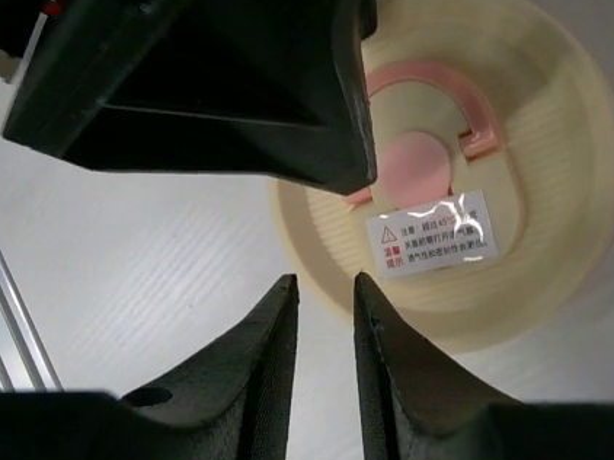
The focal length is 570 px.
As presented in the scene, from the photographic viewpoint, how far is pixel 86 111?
95 mm

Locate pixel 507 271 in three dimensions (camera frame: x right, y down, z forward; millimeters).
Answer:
(57, 12, 160)

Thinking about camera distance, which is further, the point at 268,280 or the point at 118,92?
the point at 268,280

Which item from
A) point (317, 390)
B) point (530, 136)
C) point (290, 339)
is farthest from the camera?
point (317, 390)

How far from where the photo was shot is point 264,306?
120mm

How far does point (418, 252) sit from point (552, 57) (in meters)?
0.067

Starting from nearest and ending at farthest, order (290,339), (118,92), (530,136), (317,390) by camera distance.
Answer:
1. (118,92)
2. (290,339)
3. (530,136)
4. (317,390)

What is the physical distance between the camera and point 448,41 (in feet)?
0.541

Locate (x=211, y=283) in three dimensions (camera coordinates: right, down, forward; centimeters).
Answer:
(-4.1, 2.3, 24.9)

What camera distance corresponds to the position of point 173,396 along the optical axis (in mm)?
75

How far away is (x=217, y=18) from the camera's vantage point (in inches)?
3.64

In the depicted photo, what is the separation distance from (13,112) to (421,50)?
0.117 m

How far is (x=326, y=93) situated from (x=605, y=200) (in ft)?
0.272

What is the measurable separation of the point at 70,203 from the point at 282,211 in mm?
155

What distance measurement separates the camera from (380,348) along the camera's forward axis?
9.5 centimetres

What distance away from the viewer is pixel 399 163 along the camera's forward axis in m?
0.174

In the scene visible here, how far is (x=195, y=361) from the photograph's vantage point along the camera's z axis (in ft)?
0.301

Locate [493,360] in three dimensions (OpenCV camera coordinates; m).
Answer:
(0.060, 0.041, 0.180)

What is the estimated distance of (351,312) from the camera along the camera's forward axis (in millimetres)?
191

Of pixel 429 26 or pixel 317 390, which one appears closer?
pixel 429 26

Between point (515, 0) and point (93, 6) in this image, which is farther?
point (515, 0)

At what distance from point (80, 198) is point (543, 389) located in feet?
0.780

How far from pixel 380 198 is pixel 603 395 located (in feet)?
0.285
